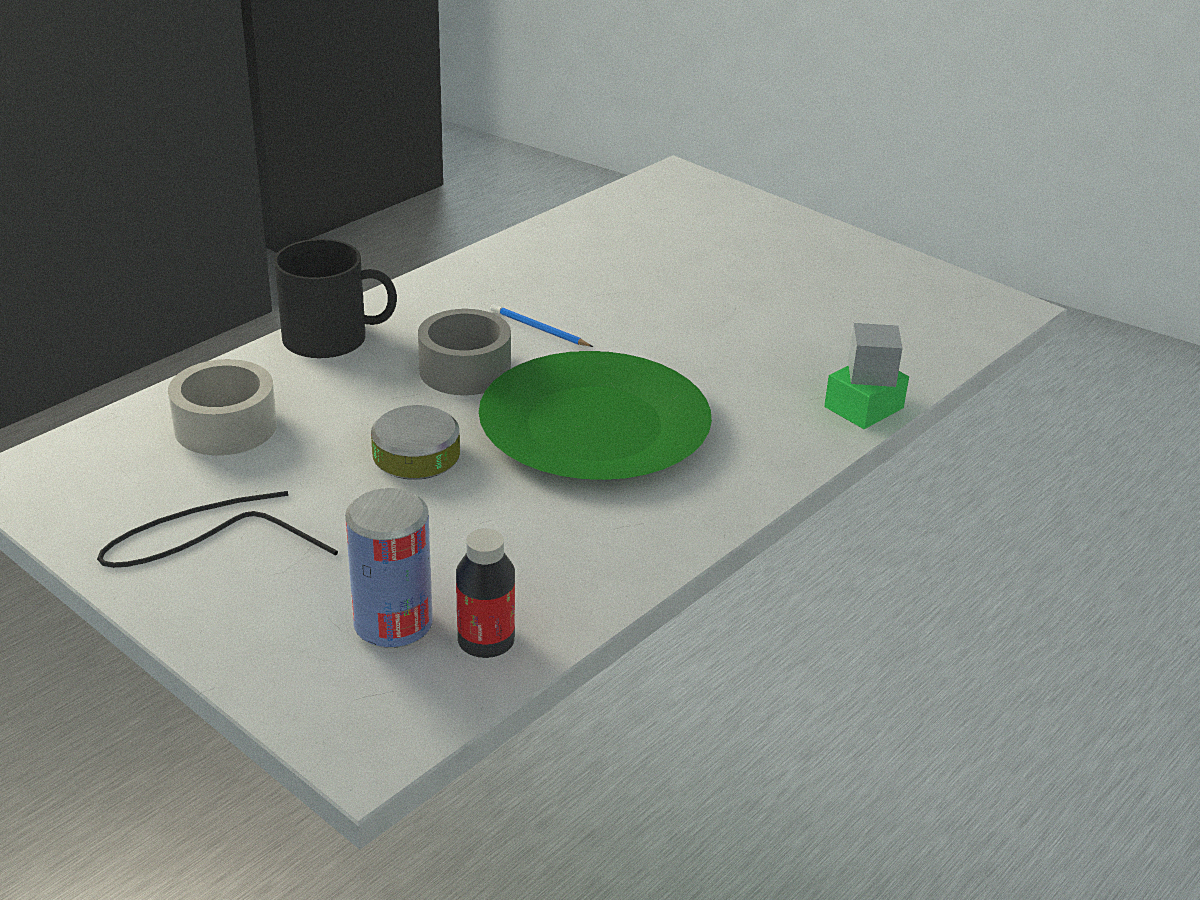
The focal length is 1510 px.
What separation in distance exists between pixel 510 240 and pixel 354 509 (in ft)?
2.39

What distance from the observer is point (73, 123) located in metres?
2.95

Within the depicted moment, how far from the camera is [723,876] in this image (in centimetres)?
223.6

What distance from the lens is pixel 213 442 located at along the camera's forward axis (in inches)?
57.33

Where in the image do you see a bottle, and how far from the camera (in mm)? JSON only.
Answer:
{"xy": [485, 596], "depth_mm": 1206}

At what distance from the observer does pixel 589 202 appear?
1954 millimetres

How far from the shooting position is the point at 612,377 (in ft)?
5.22

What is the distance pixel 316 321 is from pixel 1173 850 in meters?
1.57

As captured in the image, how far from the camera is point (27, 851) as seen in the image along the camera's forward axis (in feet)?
7.32

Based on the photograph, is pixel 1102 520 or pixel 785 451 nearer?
pixel 785 451

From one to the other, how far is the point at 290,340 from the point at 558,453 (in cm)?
34.4

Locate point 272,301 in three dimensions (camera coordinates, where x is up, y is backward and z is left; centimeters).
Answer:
(35.4, -359.3, 78.0)

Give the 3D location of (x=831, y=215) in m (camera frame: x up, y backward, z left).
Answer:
(0.614, -3.952, -0.606)

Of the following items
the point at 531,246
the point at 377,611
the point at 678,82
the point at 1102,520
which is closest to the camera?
the point at 377,611

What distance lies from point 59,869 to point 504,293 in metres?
1.14

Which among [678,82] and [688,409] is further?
[678,82]

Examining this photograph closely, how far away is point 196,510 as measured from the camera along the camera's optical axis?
1.39m

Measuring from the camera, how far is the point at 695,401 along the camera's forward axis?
5.069 feet
